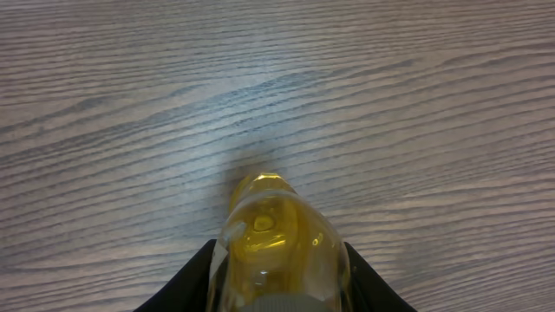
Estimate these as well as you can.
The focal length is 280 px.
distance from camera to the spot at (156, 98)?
225 millimeters
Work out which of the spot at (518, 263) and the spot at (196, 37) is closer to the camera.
the spot at (196, 37)
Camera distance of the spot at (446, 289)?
257 millimeters
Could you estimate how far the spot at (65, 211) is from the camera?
217 millimeters
